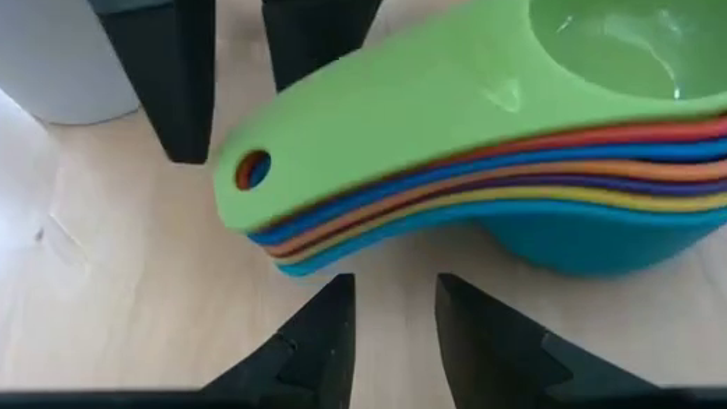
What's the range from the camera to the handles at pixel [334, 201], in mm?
96 millimeters
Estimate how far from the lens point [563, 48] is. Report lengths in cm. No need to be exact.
11 centimeters
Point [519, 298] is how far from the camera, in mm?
140 millimeters
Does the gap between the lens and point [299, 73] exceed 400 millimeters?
no
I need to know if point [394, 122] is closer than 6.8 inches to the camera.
yes
